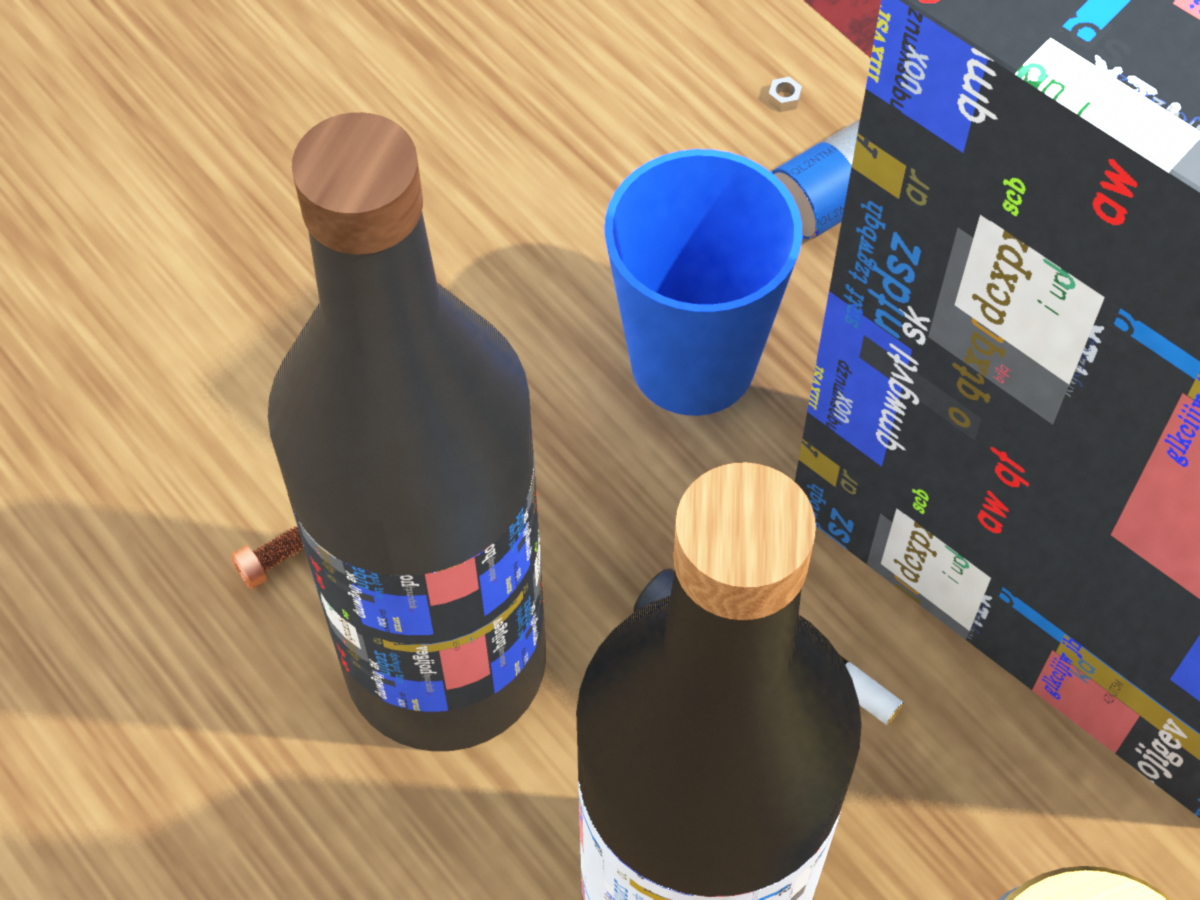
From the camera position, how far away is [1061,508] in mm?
621

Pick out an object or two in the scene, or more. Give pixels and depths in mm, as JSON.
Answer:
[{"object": "cup", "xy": [700, 256], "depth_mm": 774}, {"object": "nut", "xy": [784, 87], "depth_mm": 858}]

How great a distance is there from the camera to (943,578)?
0.71 metres

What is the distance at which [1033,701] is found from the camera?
72.3cm

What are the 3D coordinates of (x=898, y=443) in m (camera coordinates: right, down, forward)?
(0.101, -0.002, 0.666)

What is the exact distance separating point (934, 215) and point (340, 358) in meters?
0.17

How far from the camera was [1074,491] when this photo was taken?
60.8 cm

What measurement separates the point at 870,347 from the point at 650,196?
0.452 ft

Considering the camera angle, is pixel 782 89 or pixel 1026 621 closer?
pixel 1026 621

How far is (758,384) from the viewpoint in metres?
0.79

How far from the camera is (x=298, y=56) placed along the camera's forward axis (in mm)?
871

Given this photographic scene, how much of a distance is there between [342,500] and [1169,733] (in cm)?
30.6

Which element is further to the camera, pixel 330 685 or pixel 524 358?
pixel 524 358

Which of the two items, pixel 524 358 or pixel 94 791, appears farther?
pixel 524 358

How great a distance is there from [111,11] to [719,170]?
318 millimetres

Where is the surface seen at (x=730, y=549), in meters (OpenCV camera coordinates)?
(0.028, 0.021, 0.419)

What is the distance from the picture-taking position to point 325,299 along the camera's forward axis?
1.653 ft

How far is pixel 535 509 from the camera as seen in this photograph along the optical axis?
2.034 feet
